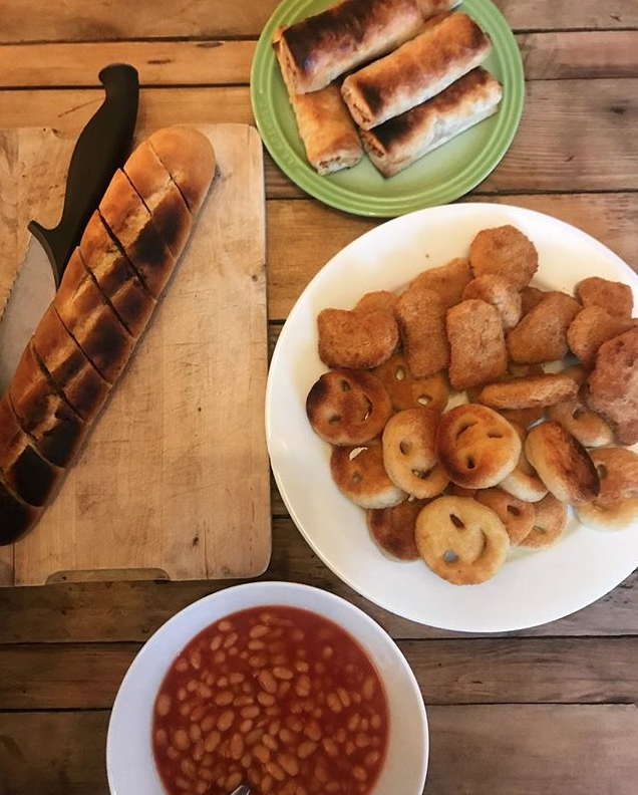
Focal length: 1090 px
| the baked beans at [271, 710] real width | 13 cm |
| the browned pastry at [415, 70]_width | 3 cm |
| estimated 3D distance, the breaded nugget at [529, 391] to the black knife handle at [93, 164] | 28 cm |
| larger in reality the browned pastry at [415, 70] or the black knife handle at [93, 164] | the black knife handle |
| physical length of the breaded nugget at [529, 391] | 5 cm |
